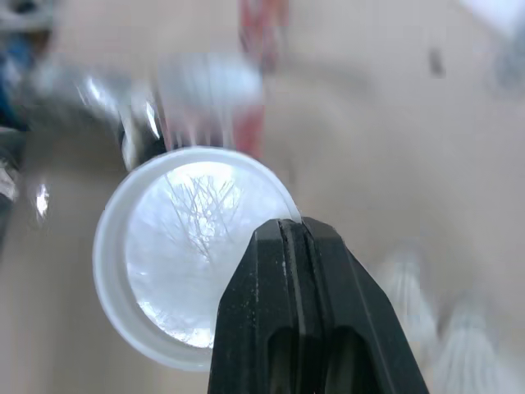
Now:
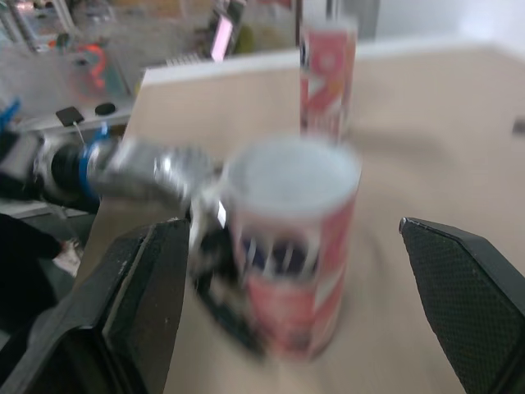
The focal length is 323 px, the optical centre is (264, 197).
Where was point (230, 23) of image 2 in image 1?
out of view
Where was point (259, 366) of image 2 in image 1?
hidden
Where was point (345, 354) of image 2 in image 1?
hidden
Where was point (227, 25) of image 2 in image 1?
out of view
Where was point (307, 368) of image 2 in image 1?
hidden
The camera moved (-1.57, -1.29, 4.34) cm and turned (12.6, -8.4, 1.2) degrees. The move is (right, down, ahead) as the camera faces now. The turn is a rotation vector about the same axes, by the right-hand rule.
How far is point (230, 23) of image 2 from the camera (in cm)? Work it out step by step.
Same point in image 1: out of view, so can't triangulate
Estimated depth ≈ 97.3 cm
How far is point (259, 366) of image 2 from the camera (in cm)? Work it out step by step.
Same point in image 1: hidden, so can't triangulate
Estimated depth ≈ 23.1 cm
